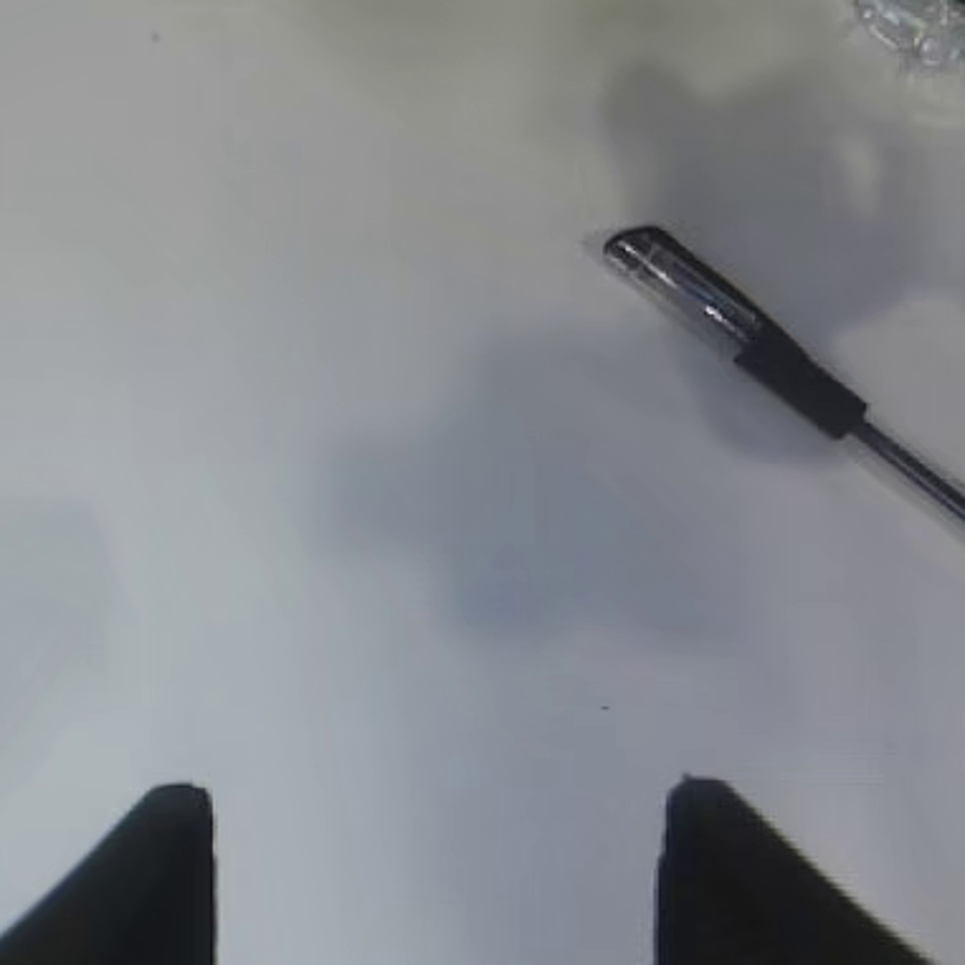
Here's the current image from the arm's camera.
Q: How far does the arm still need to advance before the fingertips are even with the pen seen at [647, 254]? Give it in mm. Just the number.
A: 184
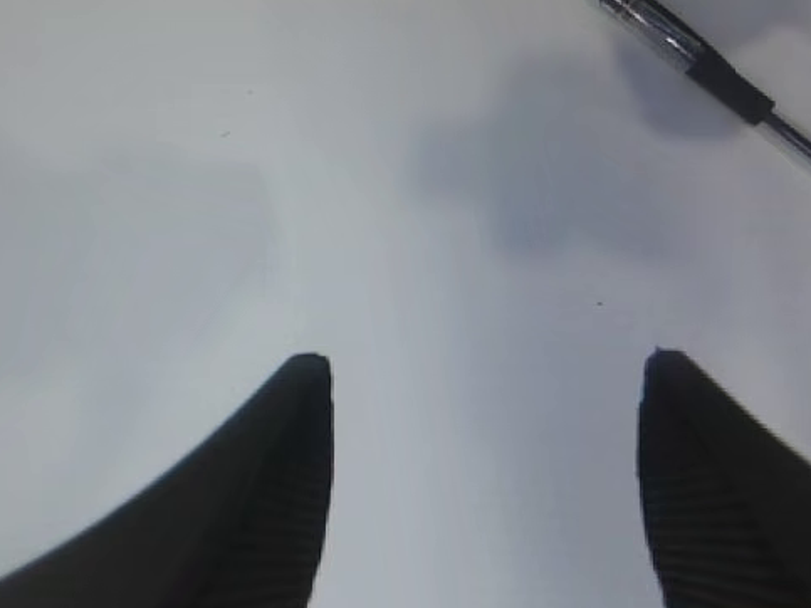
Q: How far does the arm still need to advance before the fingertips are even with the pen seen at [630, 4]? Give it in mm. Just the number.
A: 184
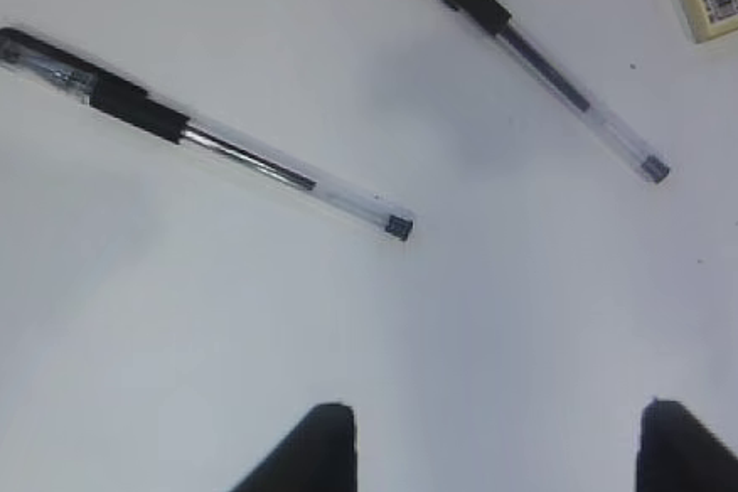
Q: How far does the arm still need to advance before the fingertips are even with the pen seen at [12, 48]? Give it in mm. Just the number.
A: 170
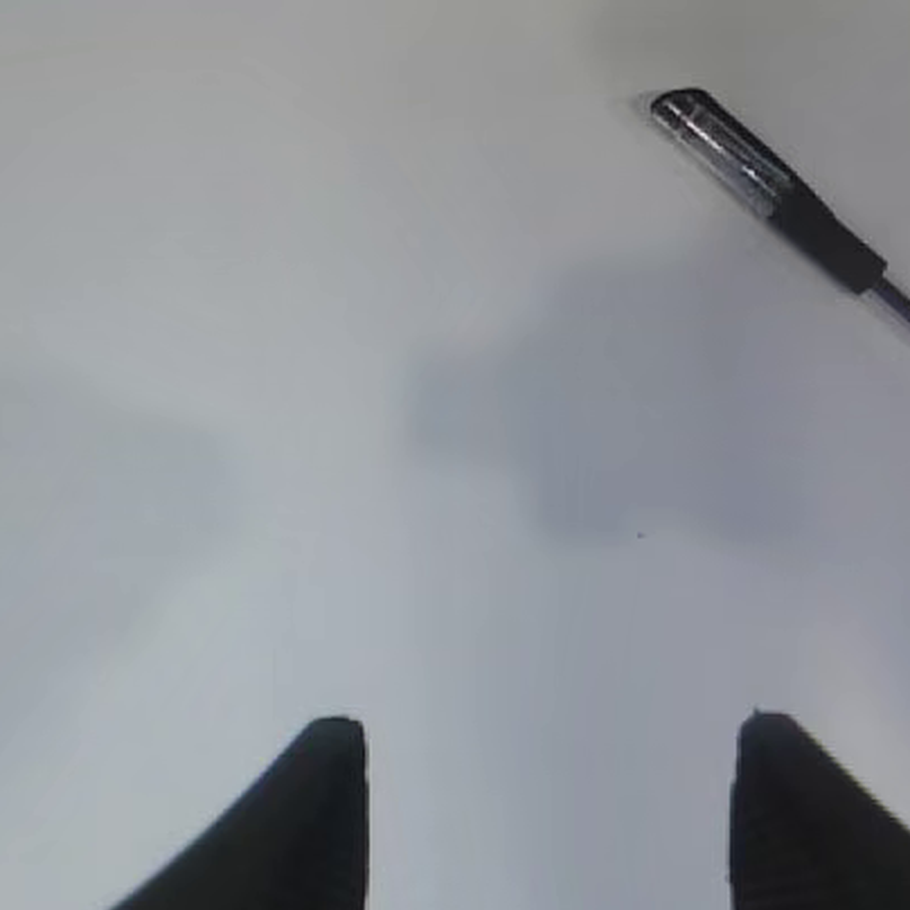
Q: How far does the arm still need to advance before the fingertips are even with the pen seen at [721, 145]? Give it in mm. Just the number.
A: 181
